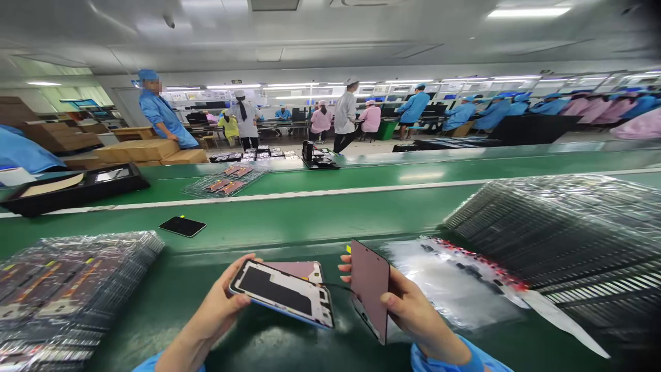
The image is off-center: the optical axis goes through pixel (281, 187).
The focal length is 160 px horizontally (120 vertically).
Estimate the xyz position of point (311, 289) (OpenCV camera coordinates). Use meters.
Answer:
(0.050, 0.227, 0.273)

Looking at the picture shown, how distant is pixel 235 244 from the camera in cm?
49.5

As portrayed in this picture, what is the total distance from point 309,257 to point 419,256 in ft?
0.911

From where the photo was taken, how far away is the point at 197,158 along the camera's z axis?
2034 millimetres

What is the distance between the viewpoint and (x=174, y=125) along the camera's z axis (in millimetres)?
2108

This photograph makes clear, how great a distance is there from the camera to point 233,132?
154.46 inches

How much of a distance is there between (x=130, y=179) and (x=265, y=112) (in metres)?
4.534

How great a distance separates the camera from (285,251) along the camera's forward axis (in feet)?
1.484

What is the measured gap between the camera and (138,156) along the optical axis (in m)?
1.806

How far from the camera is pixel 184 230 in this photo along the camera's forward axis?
56.5cm

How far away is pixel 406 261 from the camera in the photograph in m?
0.412

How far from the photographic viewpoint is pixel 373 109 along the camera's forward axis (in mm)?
3720

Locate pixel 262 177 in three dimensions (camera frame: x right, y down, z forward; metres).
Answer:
(-0.108, -0.075, 0.927)

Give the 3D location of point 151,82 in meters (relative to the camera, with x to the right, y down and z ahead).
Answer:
(-1.454, -1.554, 1.809)
